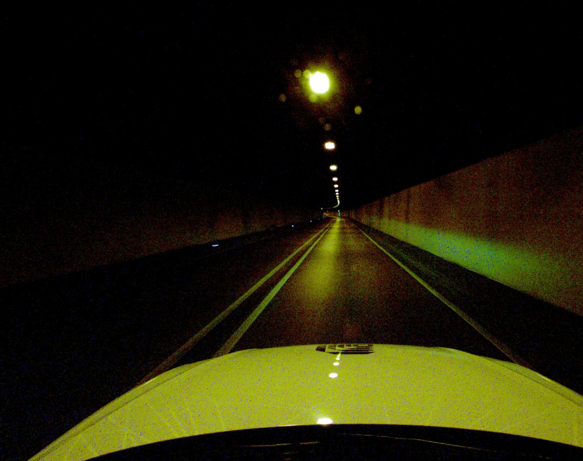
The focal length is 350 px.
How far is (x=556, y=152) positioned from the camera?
15.5ft

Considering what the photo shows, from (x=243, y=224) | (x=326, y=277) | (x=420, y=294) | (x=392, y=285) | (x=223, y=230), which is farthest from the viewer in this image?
(x=243, y=224)

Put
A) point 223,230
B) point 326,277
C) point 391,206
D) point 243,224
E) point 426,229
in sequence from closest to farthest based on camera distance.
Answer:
point 326,277
point 426,229
point 223,230
point 391,206
point 243,224

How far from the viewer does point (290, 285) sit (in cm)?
796

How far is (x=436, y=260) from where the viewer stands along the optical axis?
10.4 metres

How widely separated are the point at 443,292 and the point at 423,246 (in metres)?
6.75

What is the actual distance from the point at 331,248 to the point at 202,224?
5.99 metres

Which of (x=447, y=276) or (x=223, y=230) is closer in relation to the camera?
(x=447, y=276)

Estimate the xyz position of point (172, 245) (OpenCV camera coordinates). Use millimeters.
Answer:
(-4369, 531, 13989)

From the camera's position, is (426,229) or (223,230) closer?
(426,229)

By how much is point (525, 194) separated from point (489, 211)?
1.46 meters

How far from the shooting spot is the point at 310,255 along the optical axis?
13.6m

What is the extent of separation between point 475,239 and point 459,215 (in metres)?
1.29

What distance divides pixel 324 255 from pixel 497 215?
24.6ft

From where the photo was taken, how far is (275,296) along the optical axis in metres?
7.00

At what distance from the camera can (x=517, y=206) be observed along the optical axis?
5.90 m

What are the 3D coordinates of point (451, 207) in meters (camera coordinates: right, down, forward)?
(4.68, -0.66, 9.68)

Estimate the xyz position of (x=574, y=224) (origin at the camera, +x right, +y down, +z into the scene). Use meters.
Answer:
(3.89, -0.06, 4.36)

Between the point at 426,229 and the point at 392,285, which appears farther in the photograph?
the point at 426,229

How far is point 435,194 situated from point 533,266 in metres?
6.46

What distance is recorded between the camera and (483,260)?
24.3ft

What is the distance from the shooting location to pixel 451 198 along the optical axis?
9.70 metres

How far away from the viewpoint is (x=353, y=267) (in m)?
10.4
